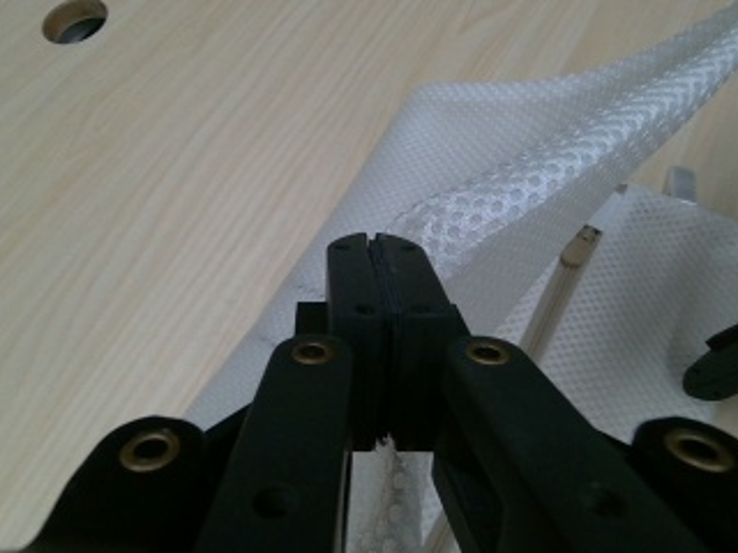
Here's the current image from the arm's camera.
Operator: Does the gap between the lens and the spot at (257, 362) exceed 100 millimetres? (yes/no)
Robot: Yes
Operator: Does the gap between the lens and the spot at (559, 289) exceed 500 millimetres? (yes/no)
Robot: No
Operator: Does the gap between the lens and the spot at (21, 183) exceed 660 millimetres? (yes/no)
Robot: No
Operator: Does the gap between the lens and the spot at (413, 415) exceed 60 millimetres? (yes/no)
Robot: Yes
